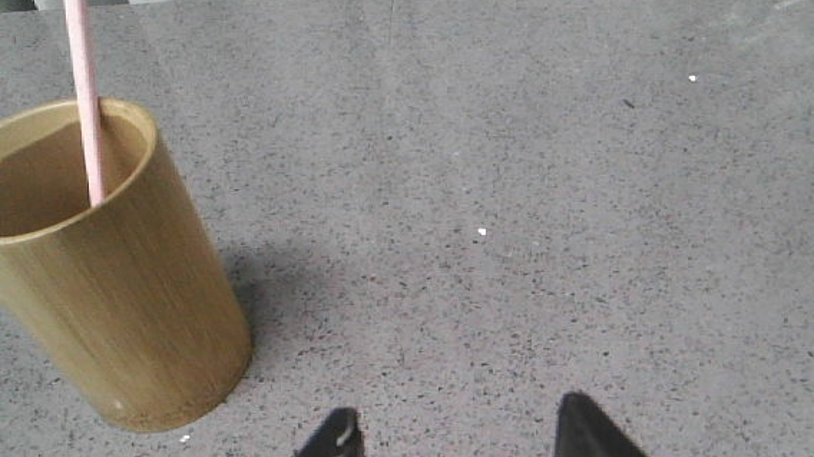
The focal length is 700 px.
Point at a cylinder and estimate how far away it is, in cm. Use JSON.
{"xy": [122, 280], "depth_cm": 25.6}
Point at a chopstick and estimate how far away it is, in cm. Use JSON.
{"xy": [79, 63], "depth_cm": 27.7}
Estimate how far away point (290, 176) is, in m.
0.446
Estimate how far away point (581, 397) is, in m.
0.111
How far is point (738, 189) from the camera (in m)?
0.412
